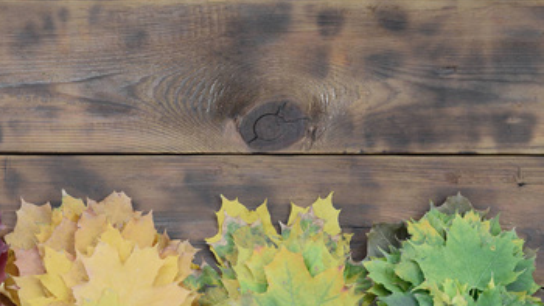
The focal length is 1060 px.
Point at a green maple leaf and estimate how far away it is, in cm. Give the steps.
Location: (471, 257)
Edge pixels: (421, 255), (518, 260)
Span in pixels = sqrt((518 - 421)^2 + (260 - 255)^2) = 97 px
Real span: about 8.2 cm
Depth = focal length * real span / span in pixels = 1060 * 8.2 / 97 = 89.6 cm
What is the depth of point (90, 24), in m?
0.959
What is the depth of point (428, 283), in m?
0.888
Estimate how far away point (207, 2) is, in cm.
96.0
